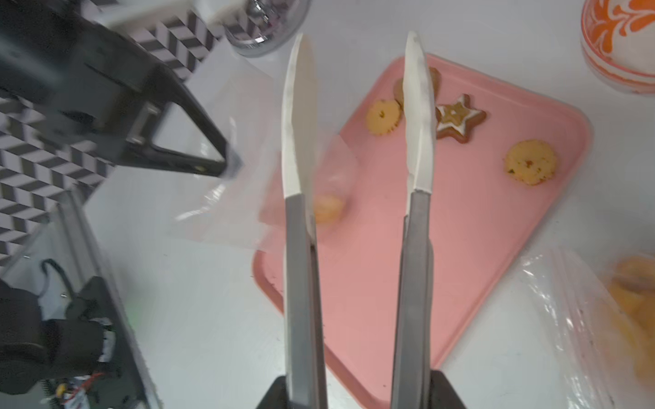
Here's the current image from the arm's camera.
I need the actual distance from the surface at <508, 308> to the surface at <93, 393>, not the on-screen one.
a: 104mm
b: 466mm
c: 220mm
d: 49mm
b
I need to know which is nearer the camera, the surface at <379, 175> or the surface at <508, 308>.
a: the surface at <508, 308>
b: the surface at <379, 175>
a
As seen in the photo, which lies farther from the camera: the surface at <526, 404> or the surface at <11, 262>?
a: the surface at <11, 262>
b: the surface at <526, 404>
a
